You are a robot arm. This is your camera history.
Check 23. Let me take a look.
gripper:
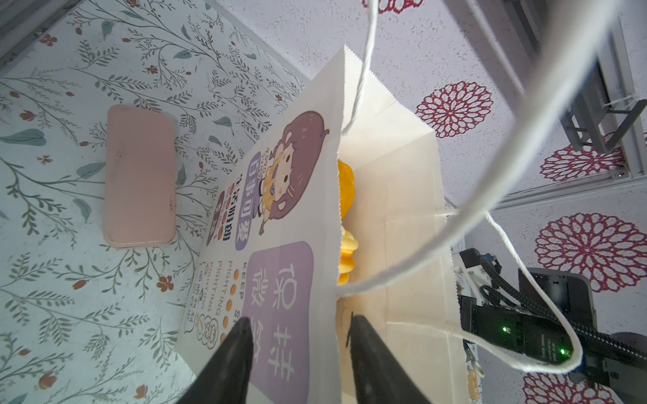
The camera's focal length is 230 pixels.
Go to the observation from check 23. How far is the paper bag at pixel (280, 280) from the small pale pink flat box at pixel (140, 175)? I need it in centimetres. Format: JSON {"result_cm": 24.5}
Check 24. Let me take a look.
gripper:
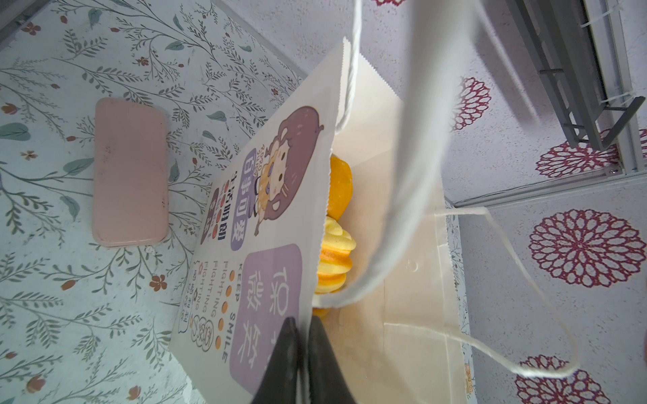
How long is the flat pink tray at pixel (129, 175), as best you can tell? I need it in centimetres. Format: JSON {"result_cm": 16.3}
